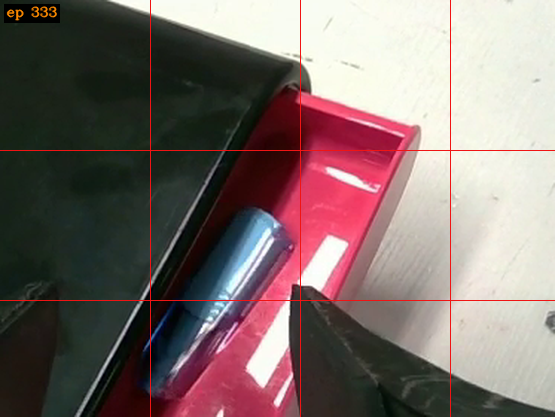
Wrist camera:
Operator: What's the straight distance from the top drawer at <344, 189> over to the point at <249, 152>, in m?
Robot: 0.042 meters.
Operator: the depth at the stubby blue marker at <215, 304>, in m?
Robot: 0.223 meters.
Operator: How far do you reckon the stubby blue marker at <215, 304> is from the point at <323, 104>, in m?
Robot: 0.085 meters.
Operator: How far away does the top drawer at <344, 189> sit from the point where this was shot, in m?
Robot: 0.241 meters.
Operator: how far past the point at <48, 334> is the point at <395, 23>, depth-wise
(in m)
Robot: 0.284 meters.
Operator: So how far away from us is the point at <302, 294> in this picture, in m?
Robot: 0.136 meters.
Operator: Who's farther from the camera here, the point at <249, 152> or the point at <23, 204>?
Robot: The point at <249, 152>.
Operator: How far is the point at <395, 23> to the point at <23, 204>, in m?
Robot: 0.302 meters.
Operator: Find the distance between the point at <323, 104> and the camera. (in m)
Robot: 0.223 meters.
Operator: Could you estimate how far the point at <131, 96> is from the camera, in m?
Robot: 0.212 meters.
